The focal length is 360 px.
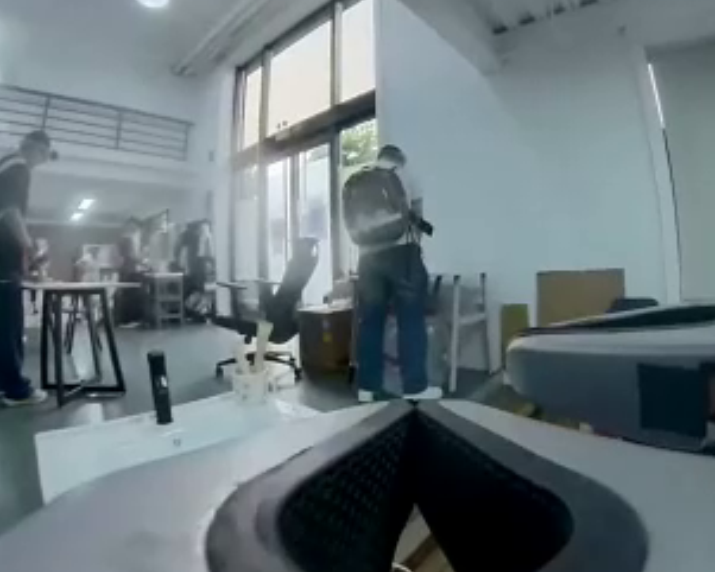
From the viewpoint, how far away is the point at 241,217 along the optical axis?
5.68 meters

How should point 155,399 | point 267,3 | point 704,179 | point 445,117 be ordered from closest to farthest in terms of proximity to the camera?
point 155,399 < point 704,179 < point 445,117 < point 267,3

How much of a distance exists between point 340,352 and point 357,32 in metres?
3.77

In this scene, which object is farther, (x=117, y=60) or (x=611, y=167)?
(x=117, y=60)

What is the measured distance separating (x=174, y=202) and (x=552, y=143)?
20.810 feet

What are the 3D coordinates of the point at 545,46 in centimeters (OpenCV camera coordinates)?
(134.6, -172.9, 201.4)

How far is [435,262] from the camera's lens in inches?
115.77

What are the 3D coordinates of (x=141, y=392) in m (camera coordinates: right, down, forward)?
(-1.480, 0.761, 2.332)

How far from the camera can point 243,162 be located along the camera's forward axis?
5.48 m

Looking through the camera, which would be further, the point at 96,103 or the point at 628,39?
the point at 96,103

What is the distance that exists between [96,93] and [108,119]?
0.49 meters

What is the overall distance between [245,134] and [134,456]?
5859 mm

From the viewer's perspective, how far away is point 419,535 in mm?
1151

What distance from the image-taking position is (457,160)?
8.886ft

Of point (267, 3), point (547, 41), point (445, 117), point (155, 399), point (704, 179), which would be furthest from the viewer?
point (267, 3)

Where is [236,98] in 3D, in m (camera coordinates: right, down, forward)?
(-2.218, -3.216, 5.679)

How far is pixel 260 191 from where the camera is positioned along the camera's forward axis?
5.21 m

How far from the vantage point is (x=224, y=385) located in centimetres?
255.9

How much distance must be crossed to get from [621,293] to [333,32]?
4.45 m

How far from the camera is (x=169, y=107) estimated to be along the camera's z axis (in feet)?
19.19

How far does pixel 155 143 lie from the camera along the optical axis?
5.83 metres

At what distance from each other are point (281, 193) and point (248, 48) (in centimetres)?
270.4

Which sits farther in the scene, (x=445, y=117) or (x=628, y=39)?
(x=445, y=117)
